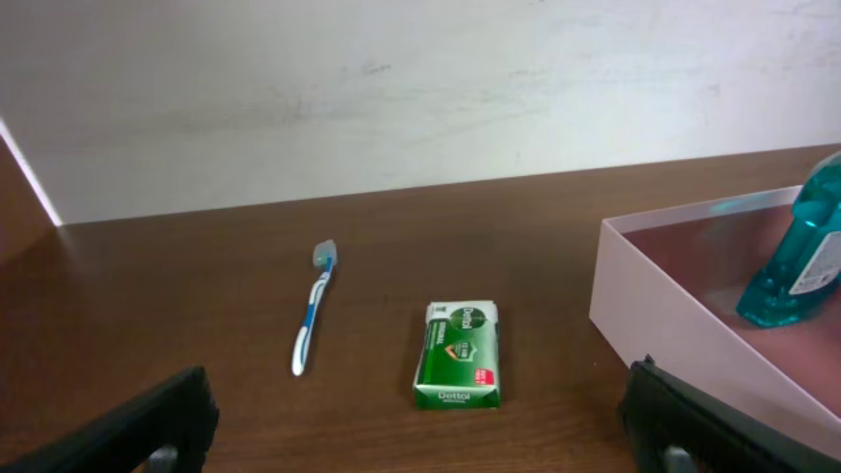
How far left/right must the TCP travel to sit in line with the toothbrush at 325,255? Reply in plain English.
The sideways correction needed to align the end effector with the toothbrush at 325,255 is 10.5 centimeters left.
Which is in closer range of the fingertips, the green packet at 456,376 or the teal mouthwash bottle at 795,283? Reply in plain English.
Of the green packet at 456,376 and the teal mouthwash bottle at 795,283, the fingers are closer to the green packet.
In gripper-forward terms, how far away is the toothbrush at 325,255 from the tips? Reply in plain English.
The axial distance from the jaws to the toothbrush at 325,255 is 33.8 centimeters.
